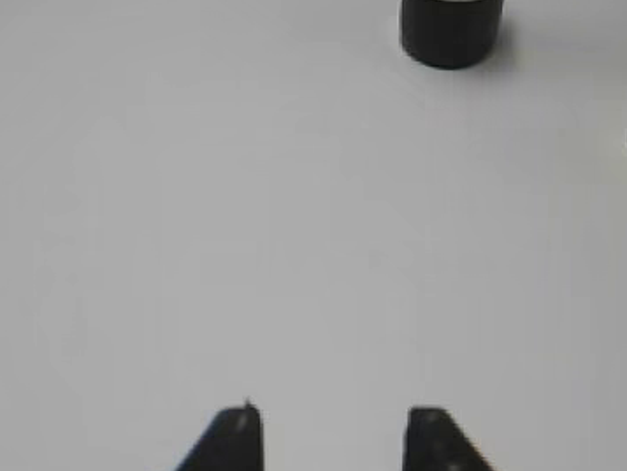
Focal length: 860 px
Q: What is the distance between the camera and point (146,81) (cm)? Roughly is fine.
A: Maybe 53 centimeters.
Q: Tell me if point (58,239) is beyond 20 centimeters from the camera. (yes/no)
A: Yes.
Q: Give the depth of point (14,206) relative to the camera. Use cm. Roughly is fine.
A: Around 46 centimeters.
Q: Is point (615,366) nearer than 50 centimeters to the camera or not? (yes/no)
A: Yes.
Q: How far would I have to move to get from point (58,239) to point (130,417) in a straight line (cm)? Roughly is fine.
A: It's about 12 centimeters.
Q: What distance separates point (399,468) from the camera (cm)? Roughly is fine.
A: Maybe 35 centimeters.
